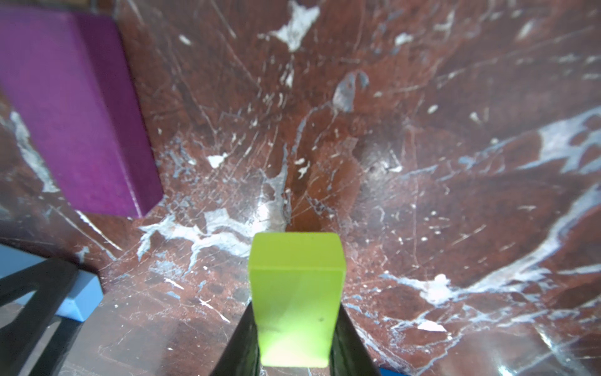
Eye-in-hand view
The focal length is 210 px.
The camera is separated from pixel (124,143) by 6.8 centimeters.
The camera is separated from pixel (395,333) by 13.5 centimeters.
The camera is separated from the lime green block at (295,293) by 6.7 centimeters.
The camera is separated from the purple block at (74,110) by 6.1 centimeters.
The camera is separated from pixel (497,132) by 6.9 centimeters.
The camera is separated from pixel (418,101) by 6.6 centimeters.
